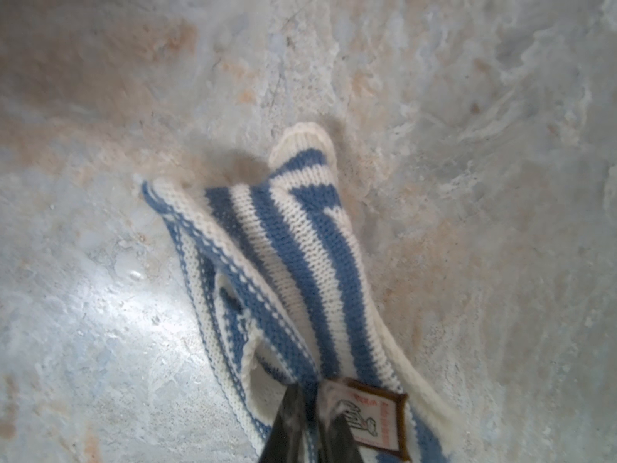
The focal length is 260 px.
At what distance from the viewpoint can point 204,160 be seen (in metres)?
0.117

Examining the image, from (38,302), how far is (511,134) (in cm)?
23.0

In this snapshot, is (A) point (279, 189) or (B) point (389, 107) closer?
(A) point (279, 189)

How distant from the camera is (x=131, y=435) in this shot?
11.9 centimetres

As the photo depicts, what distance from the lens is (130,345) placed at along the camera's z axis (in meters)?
0.118

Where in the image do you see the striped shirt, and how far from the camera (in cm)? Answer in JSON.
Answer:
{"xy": [299, 240], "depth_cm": 8.7}

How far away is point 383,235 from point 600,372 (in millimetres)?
140

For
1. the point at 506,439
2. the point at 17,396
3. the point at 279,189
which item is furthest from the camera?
the point at 506,439

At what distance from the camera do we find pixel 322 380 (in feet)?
0.290

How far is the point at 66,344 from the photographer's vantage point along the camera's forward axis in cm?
11.5

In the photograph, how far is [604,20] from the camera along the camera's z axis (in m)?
0.129

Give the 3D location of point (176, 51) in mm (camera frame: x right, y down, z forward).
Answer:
(-56, -71, 114)

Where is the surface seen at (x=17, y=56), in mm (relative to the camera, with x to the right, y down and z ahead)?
(-118, -67, 109)

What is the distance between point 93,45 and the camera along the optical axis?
0.366 feet

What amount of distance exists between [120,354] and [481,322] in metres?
0.177

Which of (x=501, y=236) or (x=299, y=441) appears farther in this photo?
(x=501, y=236)

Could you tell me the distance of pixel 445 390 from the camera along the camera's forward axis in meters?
0.132

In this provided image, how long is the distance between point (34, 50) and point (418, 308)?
0.650 ft
